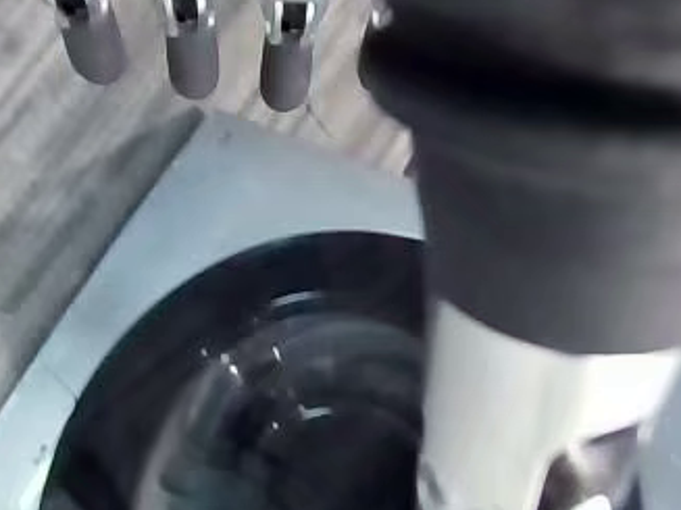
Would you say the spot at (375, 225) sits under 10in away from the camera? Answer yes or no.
no
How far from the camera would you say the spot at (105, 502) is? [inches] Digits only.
21.0
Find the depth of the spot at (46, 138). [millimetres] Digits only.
646
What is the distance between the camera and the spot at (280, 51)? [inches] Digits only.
7.3
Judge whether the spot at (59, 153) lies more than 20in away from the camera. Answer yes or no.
yes
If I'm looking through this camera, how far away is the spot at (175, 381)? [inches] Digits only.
21.7
